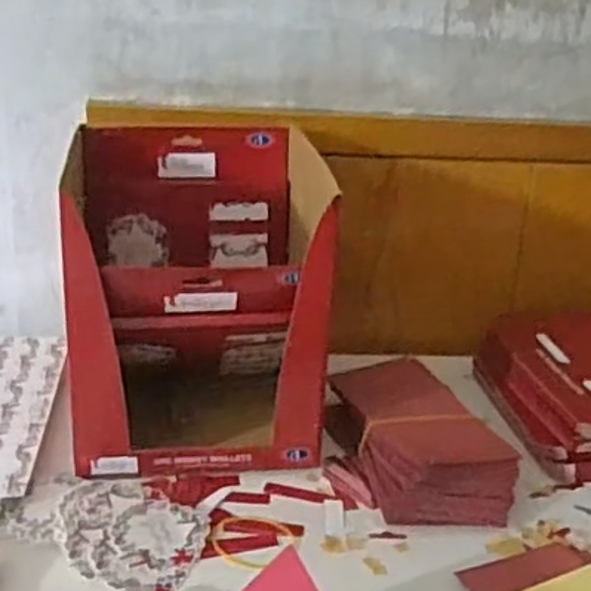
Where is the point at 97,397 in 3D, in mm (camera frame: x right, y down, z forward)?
(-154, 79, 647)

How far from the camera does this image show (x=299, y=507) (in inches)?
26.10

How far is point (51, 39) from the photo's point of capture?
80.4cm

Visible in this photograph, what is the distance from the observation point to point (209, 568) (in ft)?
1.933

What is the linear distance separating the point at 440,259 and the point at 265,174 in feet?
0.769

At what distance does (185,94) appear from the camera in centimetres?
83.4

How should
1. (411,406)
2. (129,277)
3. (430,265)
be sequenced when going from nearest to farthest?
1. (129,277)
2. (411,406)
3. (430,265)

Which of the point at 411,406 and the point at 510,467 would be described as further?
the point at 411,406

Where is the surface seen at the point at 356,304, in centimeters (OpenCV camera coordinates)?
(6.8, 1.0, 92.6)

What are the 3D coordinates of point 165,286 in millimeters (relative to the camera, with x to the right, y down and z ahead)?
(-100, -7, 635)

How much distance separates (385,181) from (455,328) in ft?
0.654

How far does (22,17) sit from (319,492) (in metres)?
0.524

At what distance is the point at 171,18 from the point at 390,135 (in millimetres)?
248

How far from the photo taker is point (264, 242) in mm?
853

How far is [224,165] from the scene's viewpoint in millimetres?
820

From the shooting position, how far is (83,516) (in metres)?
0.614

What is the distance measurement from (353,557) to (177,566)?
0.424 feet

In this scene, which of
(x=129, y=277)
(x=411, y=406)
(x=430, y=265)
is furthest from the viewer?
(x=430, y=265)

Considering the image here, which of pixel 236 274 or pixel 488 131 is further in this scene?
pixel 488 131

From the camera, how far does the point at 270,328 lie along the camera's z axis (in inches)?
26.37

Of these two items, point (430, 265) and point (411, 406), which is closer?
point (411, 406)

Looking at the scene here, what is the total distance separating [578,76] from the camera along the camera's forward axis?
88.7 centimetres

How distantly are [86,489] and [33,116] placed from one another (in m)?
0.389
